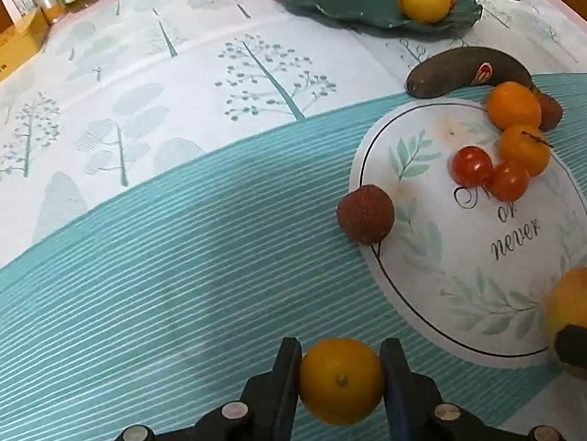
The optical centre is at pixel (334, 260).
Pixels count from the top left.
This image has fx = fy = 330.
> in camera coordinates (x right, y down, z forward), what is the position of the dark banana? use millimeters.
(106, -153, 221)
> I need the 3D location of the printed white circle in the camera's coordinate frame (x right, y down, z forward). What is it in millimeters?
(86, 7, 187)
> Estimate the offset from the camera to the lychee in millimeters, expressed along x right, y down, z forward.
(15, -25, 164)
